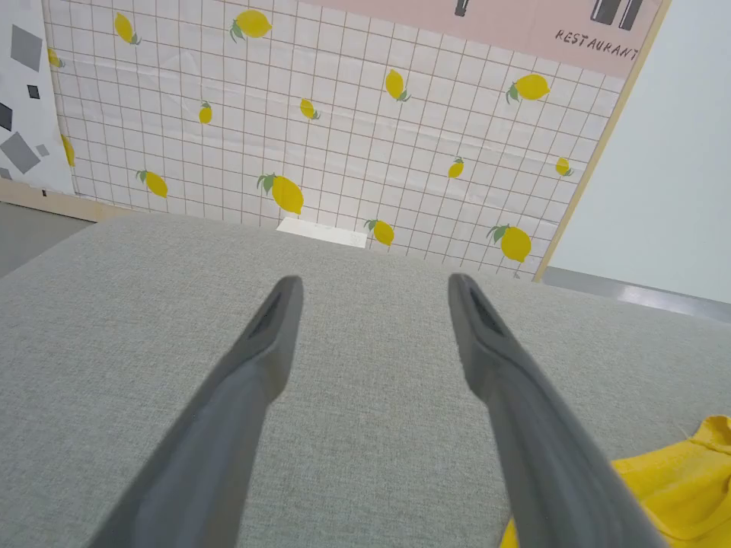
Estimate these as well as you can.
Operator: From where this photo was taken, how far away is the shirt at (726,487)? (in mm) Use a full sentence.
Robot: The camera sees the shirt at (726,487) at a depth of 225 mm.
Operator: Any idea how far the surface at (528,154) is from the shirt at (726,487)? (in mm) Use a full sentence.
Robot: Measured point to point, the surface at (528,154) and the shirt at (726,487) are 751 mm apart.
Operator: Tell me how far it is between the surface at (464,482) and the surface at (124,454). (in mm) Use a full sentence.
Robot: Taking depth into account, the surface at (464,482) and the surface at (124,454) are 185 mm apart.
